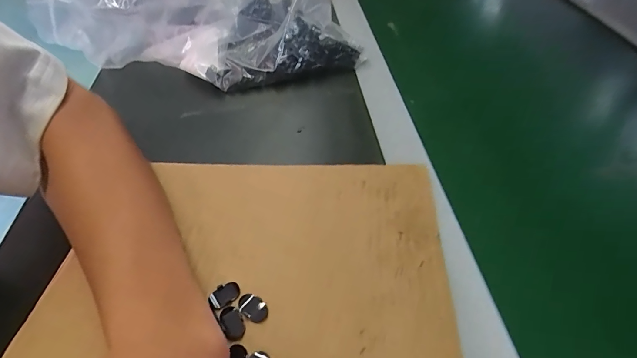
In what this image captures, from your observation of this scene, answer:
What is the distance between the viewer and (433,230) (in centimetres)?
24.7

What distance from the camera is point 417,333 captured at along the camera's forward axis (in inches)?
7.86

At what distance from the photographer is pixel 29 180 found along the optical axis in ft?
0.734

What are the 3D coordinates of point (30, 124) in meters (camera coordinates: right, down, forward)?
(-0.188, -0.035, 0.225)

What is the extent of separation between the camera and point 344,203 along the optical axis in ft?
0.883

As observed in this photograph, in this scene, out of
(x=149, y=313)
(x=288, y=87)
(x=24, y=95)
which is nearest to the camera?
(x=149, y=313)

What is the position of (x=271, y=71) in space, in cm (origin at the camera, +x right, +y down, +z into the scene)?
(-5.0, -11.6, 37.1)

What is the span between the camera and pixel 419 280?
0.730 feet

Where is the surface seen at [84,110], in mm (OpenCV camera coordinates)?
(-171, -50, 251)

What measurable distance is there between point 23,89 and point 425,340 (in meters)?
0.295

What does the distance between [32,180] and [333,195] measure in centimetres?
20.5

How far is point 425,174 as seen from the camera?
0.908 ft

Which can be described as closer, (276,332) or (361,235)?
(276,332)

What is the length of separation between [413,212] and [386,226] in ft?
0.083

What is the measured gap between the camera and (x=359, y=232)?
9.98 inches

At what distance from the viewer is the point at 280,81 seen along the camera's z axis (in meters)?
0.377

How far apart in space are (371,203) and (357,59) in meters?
0.206

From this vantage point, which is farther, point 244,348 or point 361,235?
point 361,235

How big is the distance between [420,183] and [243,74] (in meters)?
0.221

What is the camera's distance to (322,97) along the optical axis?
0.376 metres

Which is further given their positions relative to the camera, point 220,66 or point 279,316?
point 220,66

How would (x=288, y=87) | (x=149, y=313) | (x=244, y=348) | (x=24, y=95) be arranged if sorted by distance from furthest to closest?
(x=288, y=87)
(x=24, y=95)
(x=244, y=348)
(x=149, y=313)

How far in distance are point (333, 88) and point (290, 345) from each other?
264 mm
